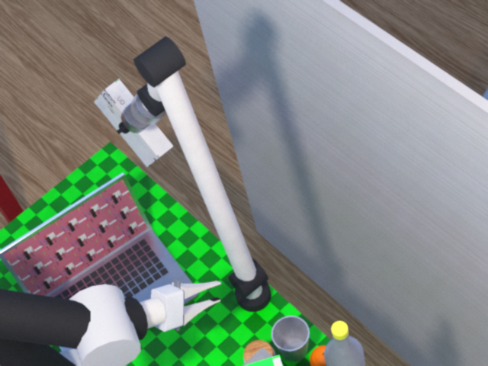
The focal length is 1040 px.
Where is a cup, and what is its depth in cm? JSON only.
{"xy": [291, 337], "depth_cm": 222.3}
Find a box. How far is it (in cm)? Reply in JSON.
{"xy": [141, 141], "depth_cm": 215.0}
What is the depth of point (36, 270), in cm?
229.8
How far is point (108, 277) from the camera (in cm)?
236.5
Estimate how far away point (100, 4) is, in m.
4.122
